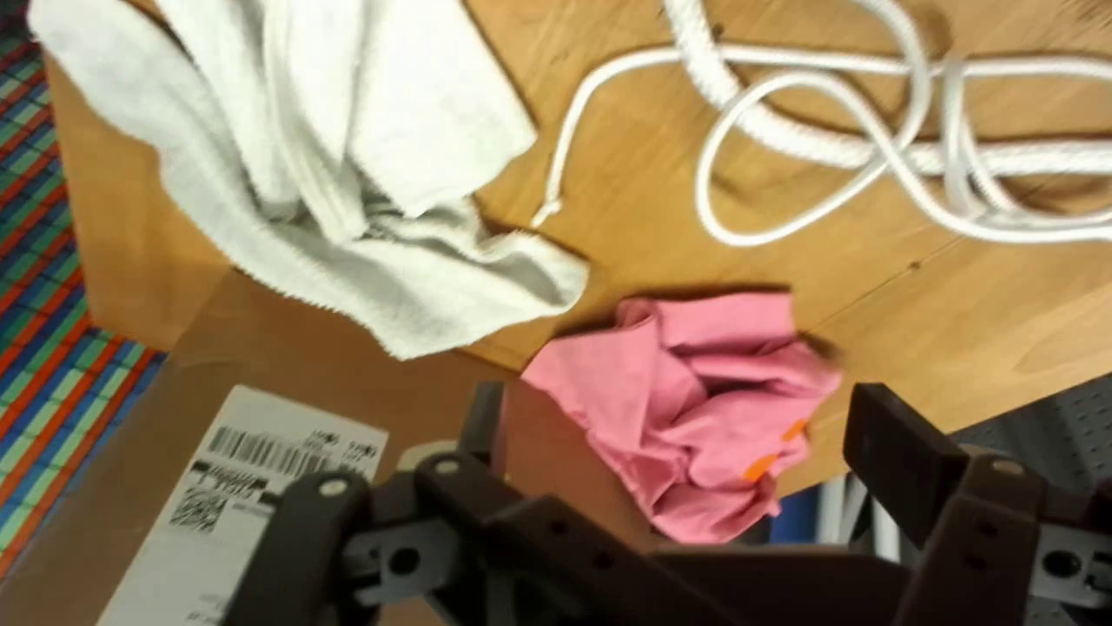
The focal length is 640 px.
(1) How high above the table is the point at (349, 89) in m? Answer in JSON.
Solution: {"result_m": 0.023}
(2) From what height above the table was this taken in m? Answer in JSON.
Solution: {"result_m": 0.259}
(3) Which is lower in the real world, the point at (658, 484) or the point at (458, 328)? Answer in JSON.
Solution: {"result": "point at (458, 328)"}
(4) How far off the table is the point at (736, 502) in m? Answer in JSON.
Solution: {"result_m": 0.087}
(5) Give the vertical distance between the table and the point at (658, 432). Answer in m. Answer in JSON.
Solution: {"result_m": 0.067}
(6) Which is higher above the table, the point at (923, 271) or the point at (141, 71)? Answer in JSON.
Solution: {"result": "point at (141, 71)"}
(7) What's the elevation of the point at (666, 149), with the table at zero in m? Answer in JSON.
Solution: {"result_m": 0.000}
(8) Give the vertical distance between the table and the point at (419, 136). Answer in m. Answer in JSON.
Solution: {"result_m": 0.025}
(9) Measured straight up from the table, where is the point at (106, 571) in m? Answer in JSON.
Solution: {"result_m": 0.212}
